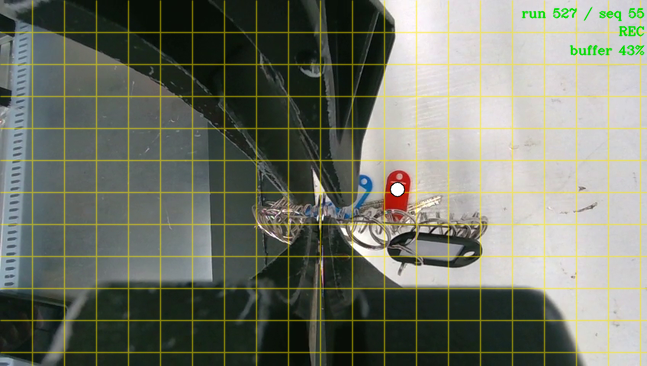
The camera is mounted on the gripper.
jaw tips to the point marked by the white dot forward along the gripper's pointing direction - 4 inches.
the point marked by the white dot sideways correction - 3 inches to the right.
